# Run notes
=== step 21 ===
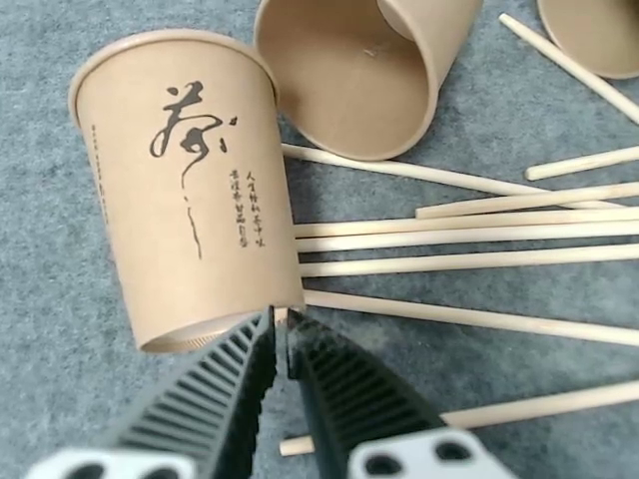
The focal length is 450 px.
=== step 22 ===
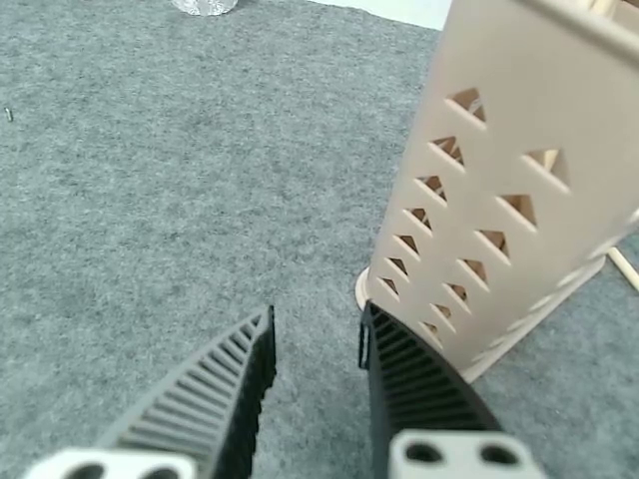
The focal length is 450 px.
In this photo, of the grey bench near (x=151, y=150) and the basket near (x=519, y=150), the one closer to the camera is the basket.
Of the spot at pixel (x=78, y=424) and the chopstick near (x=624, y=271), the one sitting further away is the chopstick near (x=624, y=271).
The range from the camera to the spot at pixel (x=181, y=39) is 29.1 centimeters.
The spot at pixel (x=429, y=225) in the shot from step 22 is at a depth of 13.8 centimeters.
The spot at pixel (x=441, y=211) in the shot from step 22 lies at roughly 12.8 centimeters from the camera.
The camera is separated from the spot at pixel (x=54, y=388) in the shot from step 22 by 16.5 centimeters.
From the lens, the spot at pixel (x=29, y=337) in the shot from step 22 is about 17.4 centimeters away.
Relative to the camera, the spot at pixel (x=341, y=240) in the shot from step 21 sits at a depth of 15.6 centimeters.
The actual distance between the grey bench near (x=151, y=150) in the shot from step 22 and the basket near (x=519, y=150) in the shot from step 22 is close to 18.7 centimeters.
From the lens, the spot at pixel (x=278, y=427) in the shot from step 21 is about 14.9 centimeters away.
